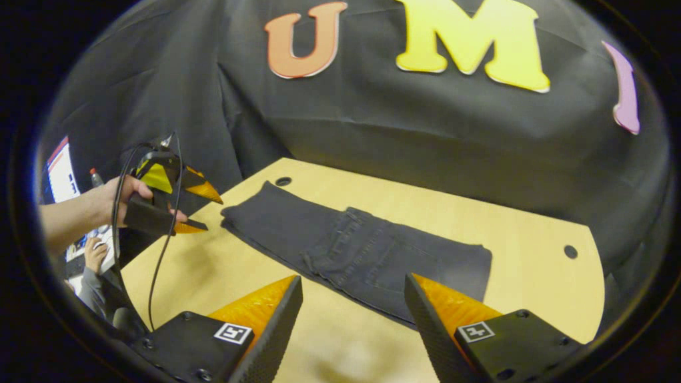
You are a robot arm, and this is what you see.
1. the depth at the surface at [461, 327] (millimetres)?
about 65mm
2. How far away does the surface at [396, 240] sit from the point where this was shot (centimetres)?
about 36.1cm
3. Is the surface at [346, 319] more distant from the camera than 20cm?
yes
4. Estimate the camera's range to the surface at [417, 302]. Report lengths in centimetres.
about 11.2cm
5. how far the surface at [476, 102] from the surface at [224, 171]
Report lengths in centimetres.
about 97.1cm
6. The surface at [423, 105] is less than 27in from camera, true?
yes
